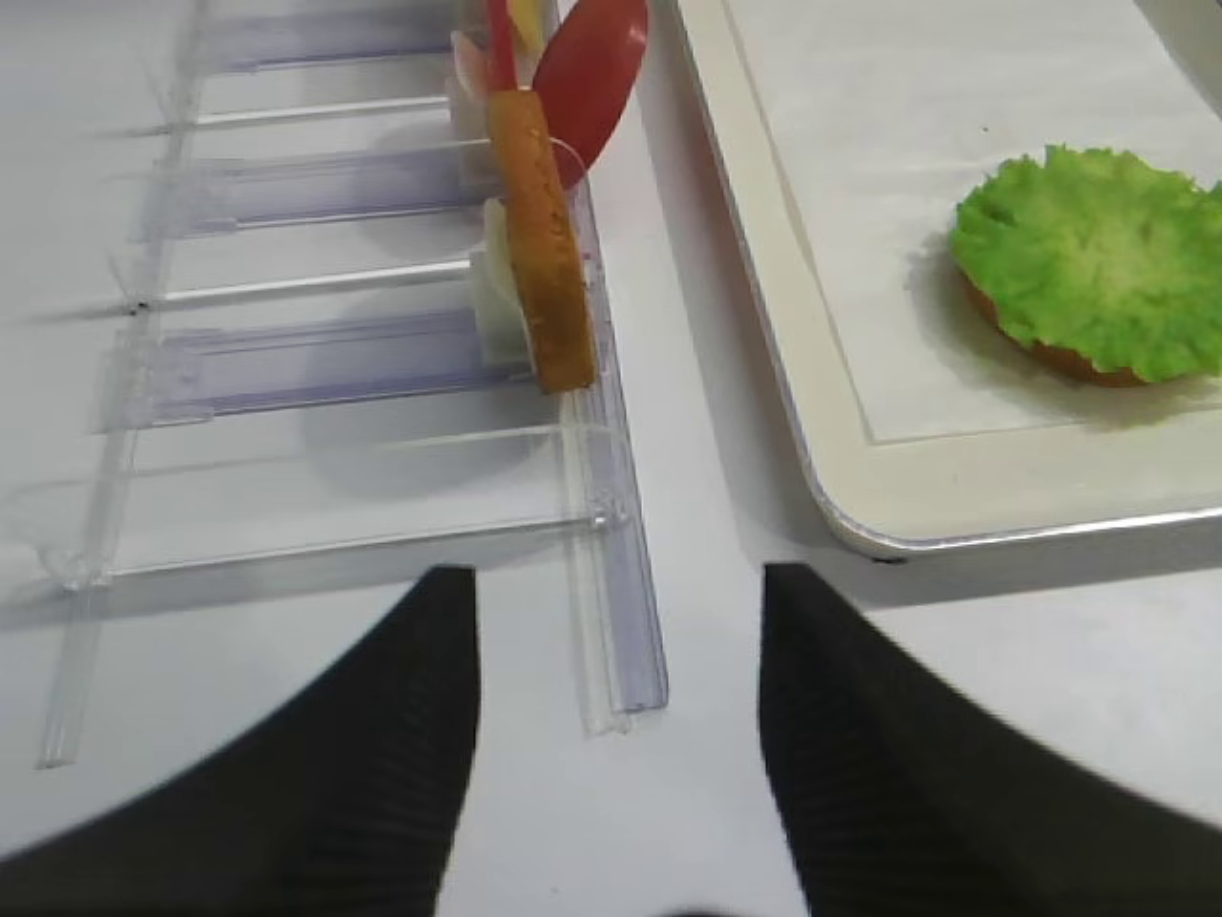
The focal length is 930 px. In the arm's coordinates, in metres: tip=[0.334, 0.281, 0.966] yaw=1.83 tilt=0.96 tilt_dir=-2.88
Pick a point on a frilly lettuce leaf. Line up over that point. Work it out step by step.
Frilly lettuce leaf: at (1093, 247)
Going straight down, the gripper lands at: (611, 850)
Gap right in the picture ~ 0.181 m
Gap up in the picture ~ 0.202 m
Picture right, in the arm's axes = (cos(yaw), sin(yaw)) = (cos(1.83), sin(1.83)) = (-0.256, 0.967)
Picture up, in the arm's axes = (-sin(yaw), cos(yaw)) = (-0.967, -0.256)
Move = gap right * picture right + gap up * picture up = 0.181 * (-0.256, 0.967) + 0.202 * (-0.967, -0.256) = (-0.242, 0.123) m
Goal = tip + move = (0.334, 0.281) + (-0.242, 0.123) = (0.092, 0.404) m
Length of the move = sqrt((-0.242)**2 + 0.123**2) = 0.271 m
Lined up already (within 0.02 m)? 0.271 >= 0.02, so no
